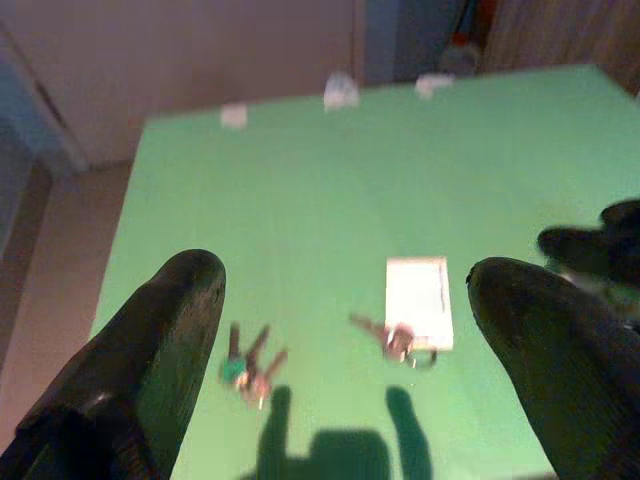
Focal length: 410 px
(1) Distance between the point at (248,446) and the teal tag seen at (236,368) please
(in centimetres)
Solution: 5.3 cm
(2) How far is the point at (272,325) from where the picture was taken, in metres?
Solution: 0.326 m
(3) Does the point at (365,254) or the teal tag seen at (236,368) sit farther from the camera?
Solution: The point at (365,254)
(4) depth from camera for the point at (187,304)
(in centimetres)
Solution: 7.7 cm
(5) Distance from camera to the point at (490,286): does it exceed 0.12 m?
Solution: No
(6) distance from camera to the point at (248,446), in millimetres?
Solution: 271 mm
